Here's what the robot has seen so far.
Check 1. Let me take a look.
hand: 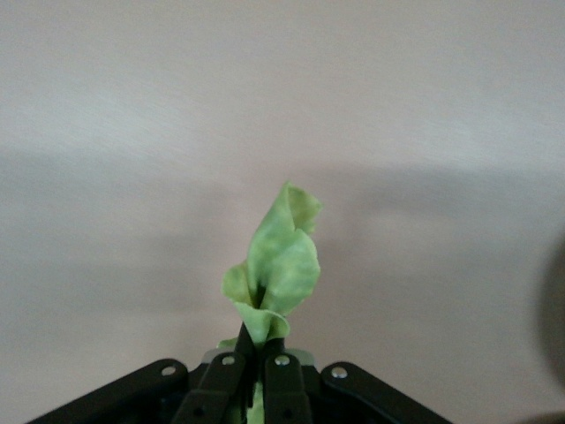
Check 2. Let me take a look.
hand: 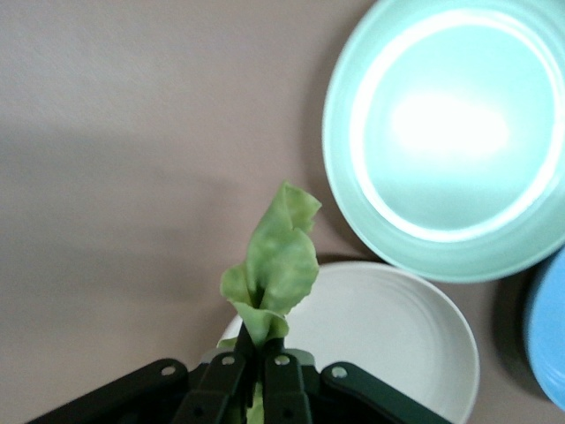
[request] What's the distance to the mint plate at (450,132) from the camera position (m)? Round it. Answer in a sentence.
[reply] I'd estimate 0.23 meters.
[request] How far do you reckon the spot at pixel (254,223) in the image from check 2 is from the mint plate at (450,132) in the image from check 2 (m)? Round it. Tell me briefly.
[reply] 0.15 meters
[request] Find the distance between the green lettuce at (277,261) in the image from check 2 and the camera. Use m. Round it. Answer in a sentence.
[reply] The green lettuce at (277,261) in the image from check 2 sits about 0.14 meters away.
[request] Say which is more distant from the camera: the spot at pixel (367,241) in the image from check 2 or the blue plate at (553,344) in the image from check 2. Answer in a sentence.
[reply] It would be the blue plate at (553,344) in the image from check 2.
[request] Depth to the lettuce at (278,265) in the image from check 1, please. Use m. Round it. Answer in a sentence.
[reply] The depth is 0.14 meters.
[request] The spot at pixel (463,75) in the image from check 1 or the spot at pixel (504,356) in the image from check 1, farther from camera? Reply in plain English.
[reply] Farther: the spot at pixel (504,356) in the image from check 1
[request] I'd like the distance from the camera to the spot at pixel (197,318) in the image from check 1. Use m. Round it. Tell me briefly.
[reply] 0.25 meters.
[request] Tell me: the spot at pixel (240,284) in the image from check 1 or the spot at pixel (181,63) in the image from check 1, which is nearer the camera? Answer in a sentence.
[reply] The closer one is the spot at pixel (240,284) in the image from check 1.
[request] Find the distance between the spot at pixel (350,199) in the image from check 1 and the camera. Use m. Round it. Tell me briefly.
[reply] Estimated at 0.24 meters.
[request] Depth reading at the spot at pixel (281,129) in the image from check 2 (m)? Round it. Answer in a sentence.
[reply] It's about 0.23 meters away.
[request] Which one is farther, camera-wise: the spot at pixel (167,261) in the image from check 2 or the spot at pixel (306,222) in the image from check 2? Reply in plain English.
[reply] Probably the spot at pixel (167,261) in the image from check 2.
